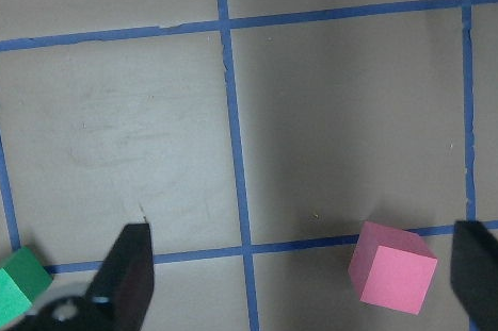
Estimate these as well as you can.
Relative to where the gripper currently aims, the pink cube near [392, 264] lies 10.3 cm right and 16.9 cm down.
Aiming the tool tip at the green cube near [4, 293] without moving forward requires 26.8 cm left and 19.8 cm down.
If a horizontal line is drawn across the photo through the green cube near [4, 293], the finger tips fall above it.
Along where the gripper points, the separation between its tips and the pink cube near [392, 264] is 28.7 cm.
